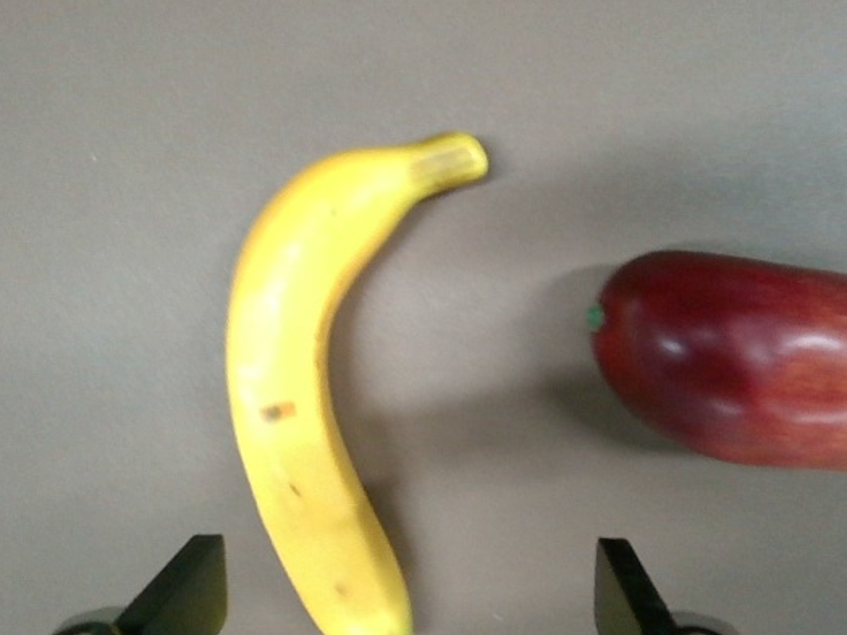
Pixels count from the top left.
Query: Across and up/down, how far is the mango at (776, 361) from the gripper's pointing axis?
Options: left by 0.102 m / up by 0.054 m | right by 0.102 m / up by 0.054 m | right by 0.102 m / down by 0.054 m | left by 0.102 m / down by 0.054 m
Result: right by 0.102 m / up by 0.054 m
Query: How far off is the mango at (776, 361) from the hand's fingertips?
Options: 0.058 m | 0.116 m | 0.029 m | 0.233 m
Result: 0.116 m
